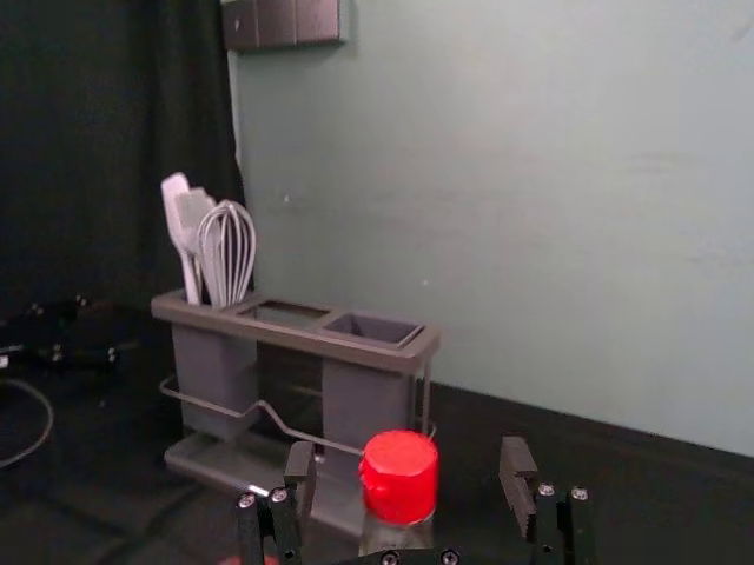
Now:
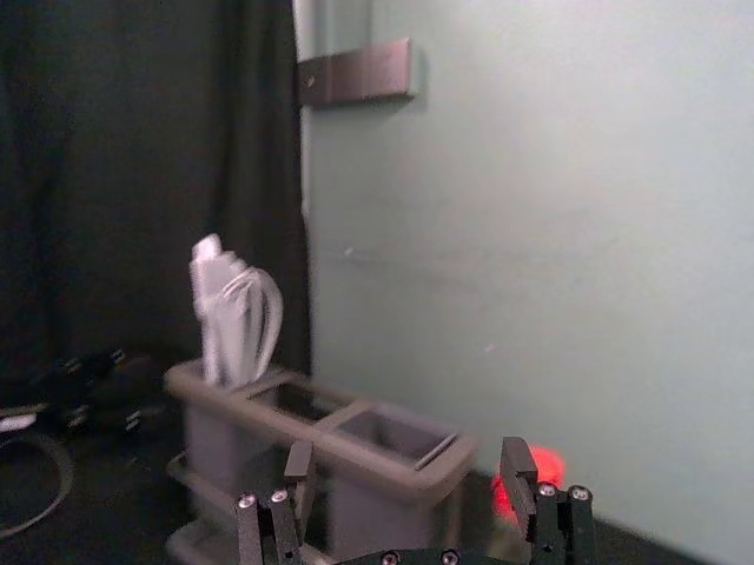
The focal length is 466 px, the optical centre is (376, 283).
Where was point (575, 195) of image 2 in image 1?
[497, 137]
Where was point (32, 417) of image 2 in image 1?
[6, 359]
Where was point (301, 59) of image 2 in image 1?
[224, 1]
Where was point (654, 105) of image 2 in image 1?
[562, 54]
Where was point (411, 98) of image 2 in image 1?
[341, 44]
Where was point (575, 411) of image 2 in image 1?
[501, 330]
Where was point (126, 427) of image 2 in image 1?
[109, 359]
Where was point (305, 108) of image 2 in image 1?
[231, 54]
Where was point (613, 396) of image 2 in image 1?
[532, 314]
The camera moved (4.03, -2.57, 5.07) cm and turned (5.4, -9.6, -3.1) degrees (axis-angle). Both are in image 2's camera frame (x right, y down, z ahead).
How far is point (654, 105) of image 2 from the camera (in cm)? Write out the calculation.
In image 1: (562, 54)
Lens distortion: small
With the camera's turn undone = (562, 54) rotated by (-5.4, 9.6, 3.1) degrees = (662, 102)
Parallax in x = 662 - 654 = 8 px, too small to triangulate
Estimated depth ≈ 61.7 cm
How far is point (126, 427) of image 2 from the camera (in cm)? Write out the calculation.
In image 1: (109, 359)
Lens distortion: small
With the camera's turn undone = (109, 359) rotated by (-5.4, 9.6, 3.1) degrees = (196, 385)
Parallax in x = 196 - 126 = 70 px
Pixels from centre = 196 - 376 = -180 px
Depth = (focal length · move right - pixels from centre · move ahead) / parallax = (466 · 4.03 - (-180) · 5.07) / 70 = (1877.98 - (-912.6)) / 70 = 2790.58 / 70 = 39.9 cm
